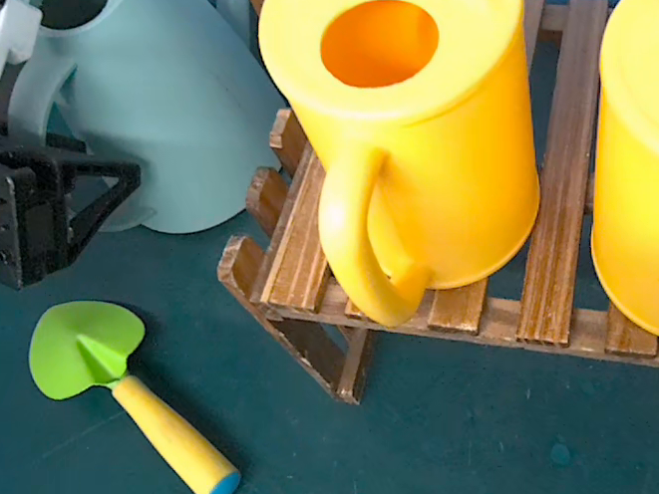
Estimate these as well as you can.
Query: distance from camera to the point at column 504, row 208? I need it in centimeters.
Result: 28.1 cm
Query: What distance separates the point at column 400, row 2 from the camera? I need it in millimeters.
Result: 250 mm
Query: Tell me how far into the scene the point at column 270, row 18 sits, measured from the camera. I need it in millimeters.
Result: 261 mm
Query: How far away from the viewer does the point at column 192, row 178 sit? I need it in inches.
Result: 21.0 in
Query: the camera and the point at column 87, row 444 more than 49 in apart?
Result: no
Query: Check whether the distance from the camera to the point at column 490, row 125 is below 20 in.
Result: yes
